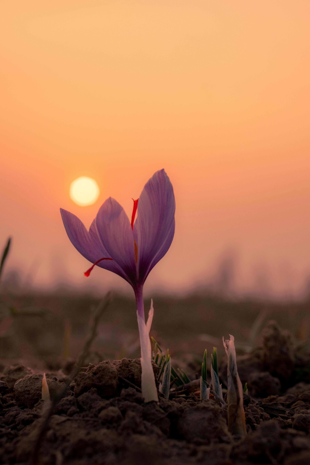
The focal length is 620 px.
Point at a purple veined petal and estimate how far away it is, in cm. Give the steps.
Position in the image: (154, 222)
Edges: (143, 281), (162, 170)
Size in the image = sqrt((162 - 143)^2 + (281 - 170)^2) = 113 px
Physical size ≈ 4.0 cm
Distance from the camera = focal length * physical size / size in the image = 620 * 4.0 / 113 = 21.9 cm
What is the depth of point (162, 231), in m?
0.218
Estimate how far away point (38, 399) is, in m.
0.234
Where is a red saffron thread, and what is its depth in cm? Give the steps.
Position in the image: (134, 211)
Edges: (131, 228), (137, 198)
Size in the image = sqrt((137 - 131)^2 + (228 - 198)^2) = 31 px
Physical size ≈ 1.1 cm
Distance from the camera = focal length * physical size / size in the image = 620 * 1.1 / 31 = 22.0 cm
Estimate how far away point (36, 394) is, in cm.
23.4
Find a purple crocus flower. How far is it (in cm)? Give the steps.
Position in the image: (131, 249)
Edges: (146, 400), (155, 173)
Size in the image = sqrt((155 - 146)^2 + (400 - 173)^2) = 227 px
Physical size ≈ 7.9 cm
Distance from the camera = focal length * physical size / size in the image = 620 * 7.9 / 227 = 21.6 cm
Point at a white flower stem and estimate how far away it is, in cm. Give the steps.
Position in the image: (146, 349)
Edges: (141, 286), (149, 401)
Size in the image = sqrt((149 - 141)^2 + (401 - 286)^2) = 115 px
Physical size ≈ 4.0 cm
Distance from the camera = focal length * physical size / size in the image = 620 * 4.0 / 115 = 21.6 cm
